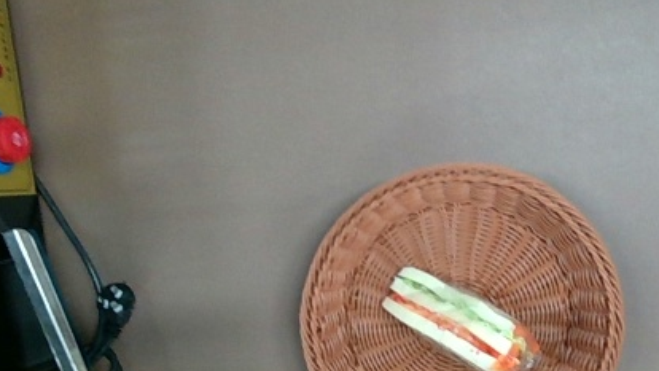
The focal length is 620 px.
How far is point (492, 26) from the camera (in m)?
0.57
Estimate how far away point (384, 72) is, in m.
0.59
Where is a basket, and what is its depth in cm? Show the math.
Position in the image: (486, 228)
Endpoints: (303, 348), (619, 289)
Span in the image = sqrt((619 - 303)^2 + (348 - 289)^2) = 321 px
Actual span: about 29.3 cm
Depth = focal length * actual span / span in the image = 620 * 29.3 / 321 = 56.6 cm
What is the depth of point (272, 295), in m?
0.63
